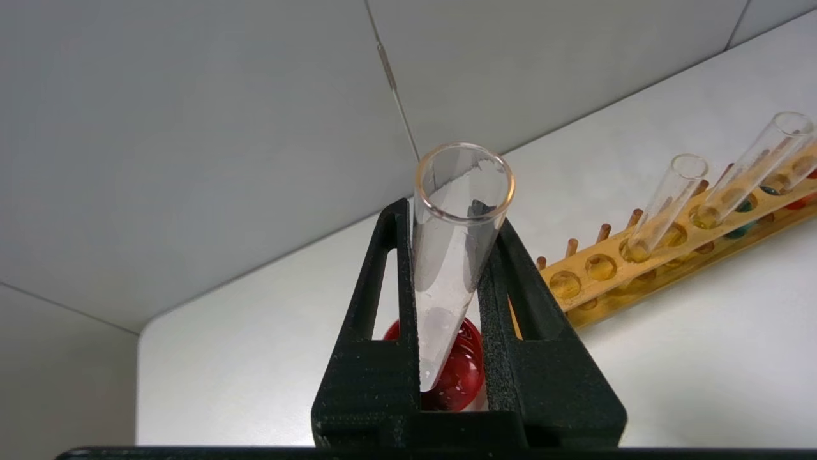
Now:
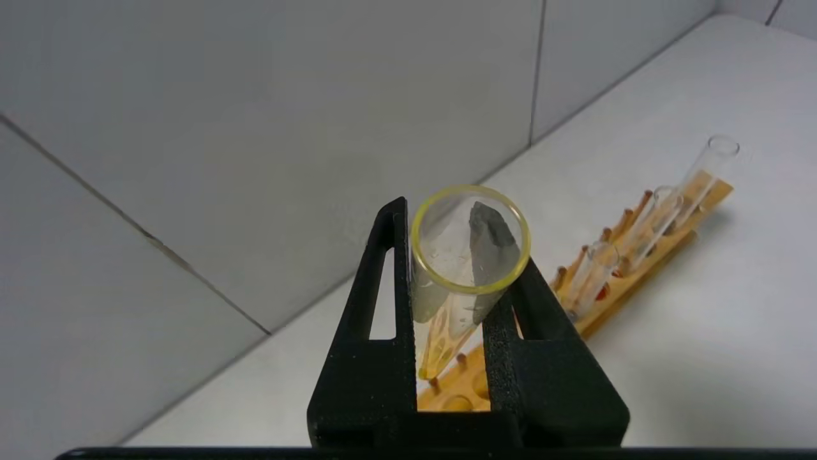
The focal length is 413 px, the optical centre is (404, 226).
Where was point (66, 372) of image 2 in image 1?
[283, 162]
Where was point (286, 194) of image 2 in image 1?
[493, 33]
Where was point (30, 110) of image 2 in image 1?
out of view
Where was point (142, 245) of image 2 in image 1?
[370, 50]
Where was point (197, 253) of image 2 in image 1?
[406, 74]
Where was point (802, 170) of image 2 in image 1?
out of view
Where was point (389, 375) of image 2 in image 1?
on the gripper
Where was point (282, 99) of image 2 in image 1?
out of view
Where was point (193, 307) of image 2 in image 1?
[384, 133]
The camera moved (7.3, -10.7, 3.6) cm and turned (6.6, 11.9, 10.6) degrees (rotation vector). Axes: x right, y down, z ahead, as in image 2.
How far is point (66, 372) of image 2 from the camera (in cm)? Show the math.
Match in image 1: (283, 162)
Lens distortion: small
Without the rotation = (283, 162) rotated by (-6.6, -11.9, -10.6) degrees = (178, 240)
Parallax in y = 240 − 372 = -132 px
Pixels from centre = 240 − 226 = 14 px
Depth = (focal length × move down − pixels from centre × move ahead) / parallax = (413 × (-10.7) − 14 × 3.6) / (-132) = (-4419.1 − 50.4) / (-132) = -4469.5 / (-132) = 33.9 cm
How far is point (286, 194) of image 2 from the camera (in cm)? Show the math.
Match in image 1: (493, 33)
Lens distortion: small
Without the rotation = (493, 33) rotated by (-6.6, -11.9, -10.6) degrees = (374, 86)
Parallax in y = 86 − 194 = -108 px
Pixels from centre = 86 − 226 = -140 px
Depth = (focal length × move down − pixels from centre × move ahead) / parallax = (413 × (-10.7) − (-140) × 3.6) / (-108) = (-4419.1 − (-504)) / (-108) = -3915.1 / (-108) = 36.3 cm
